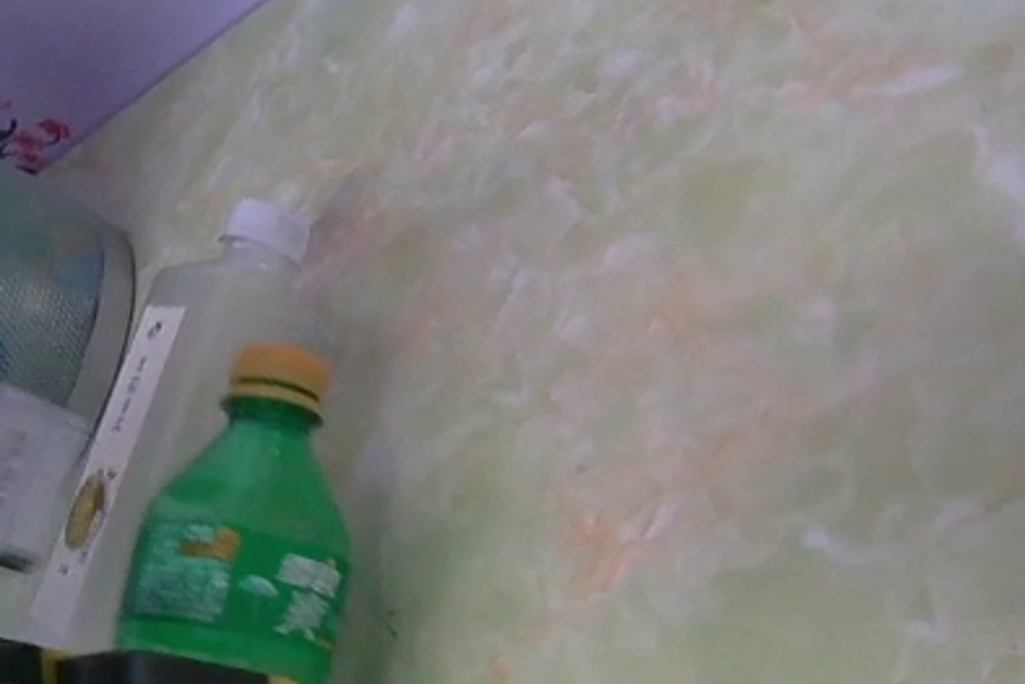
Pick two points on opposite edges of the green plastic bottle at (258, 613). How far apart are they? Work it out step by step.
Real size ≈ 6.1 cm
Opposite edges: (126, 592), (337, 626)
Size in the image = √((337 - 126)² + (626 - 592)²) = 214 px
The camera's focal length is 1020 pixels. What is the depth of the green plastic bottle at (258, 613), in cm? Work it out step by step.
Depth = focal length · real size / size in the image = 1020 · 6.1 / 214 = 29.1 cm
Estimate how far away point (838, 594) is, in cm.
24.1
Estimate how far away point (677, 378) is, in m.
0.292
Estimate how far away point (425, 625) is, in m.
0.323
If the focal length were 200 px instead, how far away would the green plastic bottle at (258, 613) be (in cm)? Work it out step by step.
Depth = focal length · real size / size in the image = 200 · 6.1 / 214 = 5.7 cm
